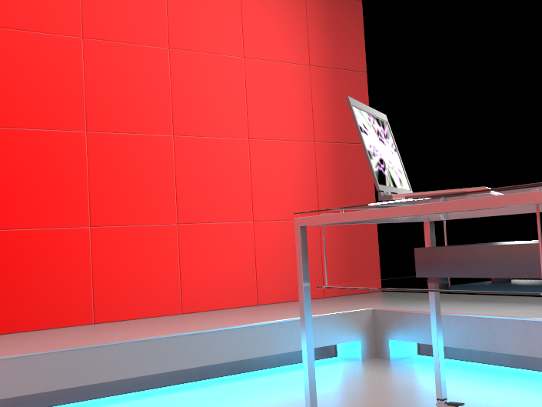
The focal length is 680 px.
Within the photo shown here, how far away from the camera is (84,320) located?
11.4ft

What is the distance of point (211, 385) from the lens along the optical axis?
3.02 meters

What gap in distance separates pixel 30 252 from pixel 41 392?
84 cm

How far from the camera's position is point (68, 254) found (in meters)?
3.45

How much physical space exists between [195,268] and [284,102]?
3.96 feet

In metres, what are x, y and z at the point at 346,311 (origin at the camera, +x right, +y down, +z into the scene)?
(0.38, 0.54, 3.41)

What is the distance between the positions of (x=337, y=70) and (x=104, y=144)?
67.7 inches

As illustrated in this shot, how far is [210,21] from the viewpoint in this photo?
4.03 m

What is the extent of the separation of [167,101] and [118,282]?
105cm

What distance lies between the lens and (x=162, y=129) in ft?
12.5

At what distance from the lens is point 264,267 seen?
4.10 meters

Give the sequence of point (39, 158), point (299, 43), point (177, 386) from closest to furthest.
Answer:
1. point (177, 386)
2. point (39, 158)
3. point (299, 43)

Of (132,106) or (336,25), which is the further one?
(336,25)

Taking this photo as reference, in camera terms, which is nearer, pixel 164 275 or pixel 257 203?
pixel 164 275

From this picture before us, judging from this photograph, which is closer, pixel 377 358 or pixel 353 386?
pixel 353 386

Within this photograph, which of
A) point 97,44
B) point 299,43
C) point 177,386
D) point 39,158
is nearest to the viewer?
point 177,386

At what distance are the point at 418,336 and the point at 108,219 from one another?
1.69 metres

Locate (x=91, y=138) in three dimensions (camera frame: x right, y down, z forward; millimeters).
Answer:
(-941, -343, 3571)

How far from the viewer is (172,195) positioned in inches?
150

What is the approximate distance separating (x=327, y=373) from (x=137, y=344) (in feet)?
2.96

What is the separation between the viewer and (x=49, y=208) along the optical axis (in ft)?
11.2

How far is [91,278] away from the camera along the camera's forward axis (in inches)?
138

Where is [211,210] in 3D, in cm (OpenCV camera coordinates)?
(-34, 4, 393)
